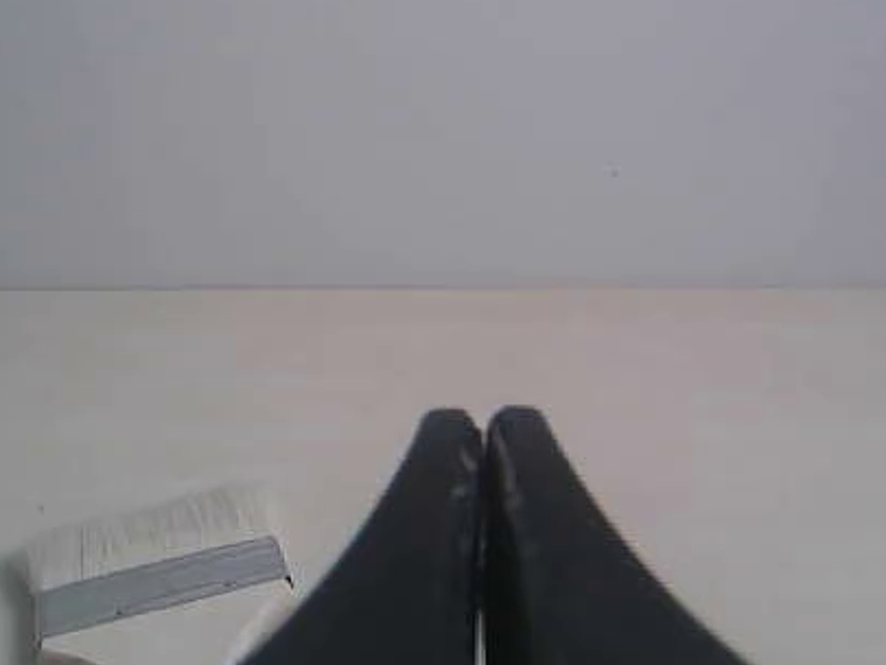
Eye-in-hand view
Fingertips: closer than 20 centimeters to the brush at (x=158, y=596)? No
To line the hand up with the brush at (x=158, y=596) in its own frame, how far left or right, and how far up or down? Left by 12.4 centimeters / down by 23.2 centimeters
